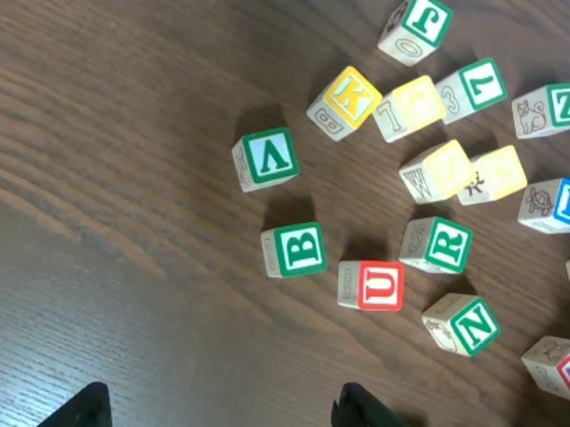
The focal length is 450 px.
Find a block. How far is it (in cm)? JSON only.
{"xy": [350, 97], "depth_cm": 28.0}
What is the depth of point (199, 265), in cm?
29.1
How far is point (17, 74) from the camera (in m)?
0.275
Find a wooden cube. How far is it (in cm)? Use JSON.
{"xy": [559, 362], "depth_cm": 30.1}
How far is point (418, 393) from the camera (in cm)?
31.5
